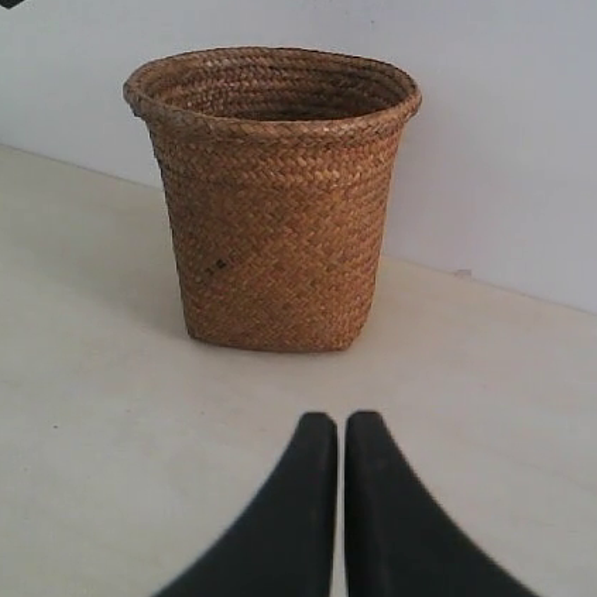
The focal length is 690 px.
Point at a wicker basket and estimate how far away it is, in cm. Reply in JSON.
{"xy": [275, 141], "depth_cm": 52.4}
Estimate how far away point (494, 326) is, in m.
0.72
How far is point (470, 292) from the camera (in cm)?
77.1
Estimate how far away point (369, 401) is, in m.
0.61
